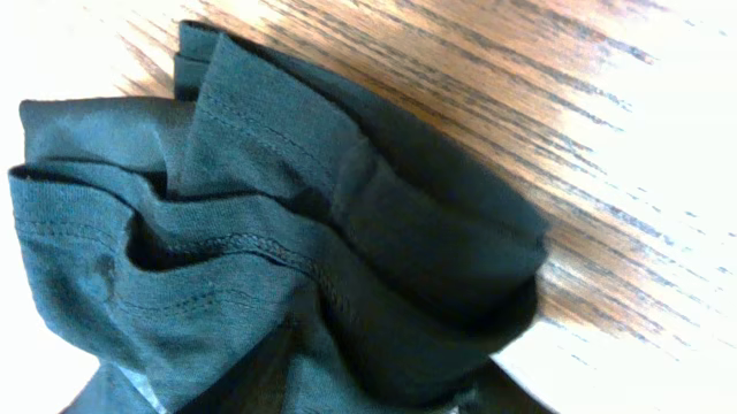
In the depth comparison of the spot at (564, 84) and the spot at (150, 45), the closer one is the spot at (564, 84).
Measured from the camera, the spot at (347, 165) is 9.0 cm away.
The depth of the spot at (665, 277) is 8.2 cm.
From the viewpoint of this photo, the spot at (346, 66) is 9.7 cm away.
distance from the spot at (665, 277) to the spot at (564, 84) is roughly 4.8 cm
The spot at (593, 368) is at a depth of 9.6 cm.
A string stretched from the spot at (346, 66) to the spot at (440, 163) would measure 3.6 cm.
